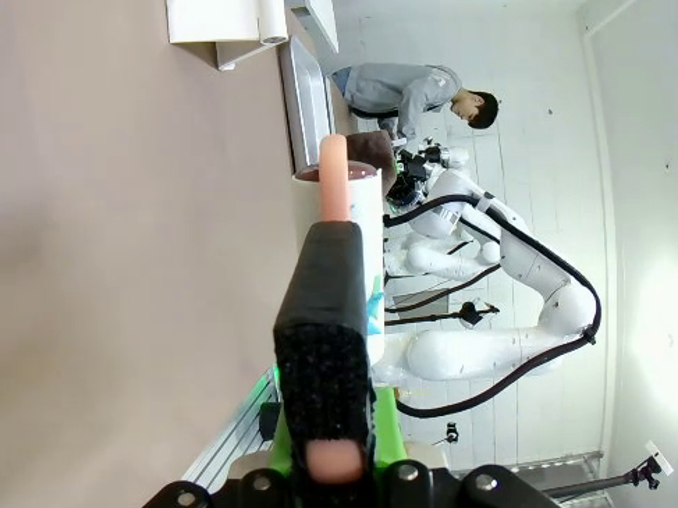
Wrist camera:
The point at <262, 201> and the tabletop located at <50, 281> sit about 42 centimetres from each other.
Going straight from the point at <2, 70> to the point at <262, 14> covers 28 centimetres.
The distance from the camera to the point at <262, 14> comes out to 43 centimetres.
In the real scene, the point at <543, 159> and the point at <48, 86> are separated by 401 centimetres, point to point.
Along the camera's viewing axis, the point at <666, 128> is 257 centimetres out.
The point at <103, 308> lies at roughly 29 centimetres from the camera.
